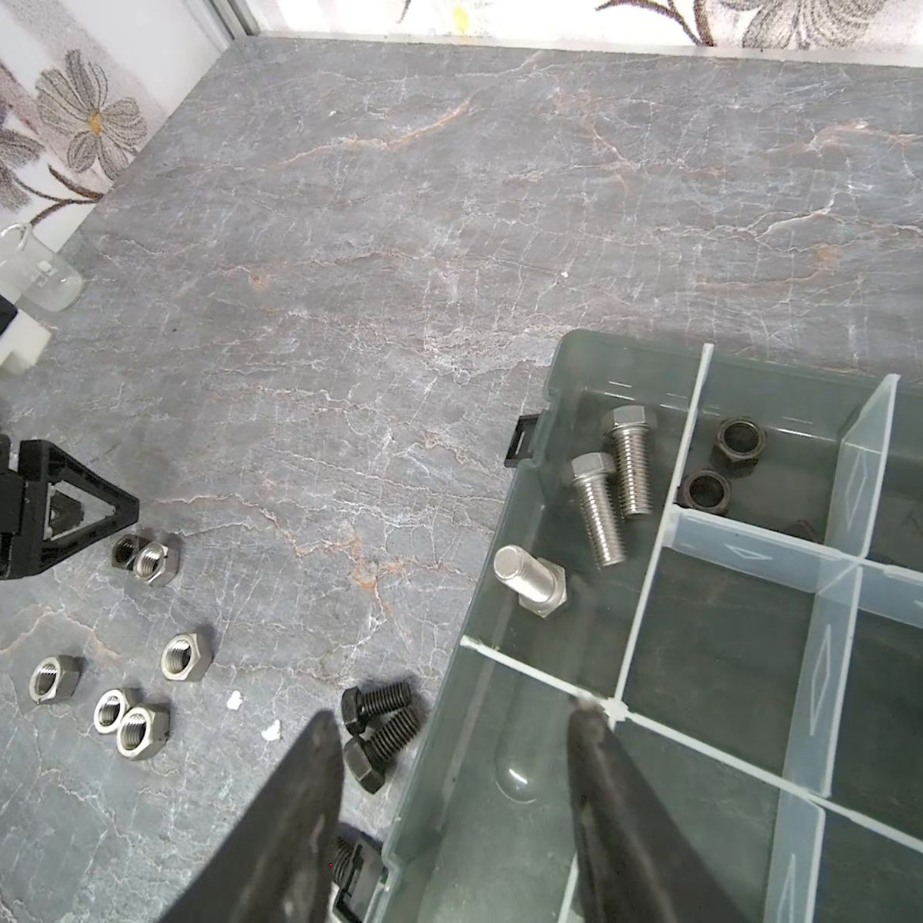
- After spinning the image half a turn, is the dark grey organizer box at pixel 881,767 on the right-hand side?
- No.
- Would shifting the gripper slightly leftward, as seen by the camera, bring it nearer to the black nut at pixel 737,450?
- No.
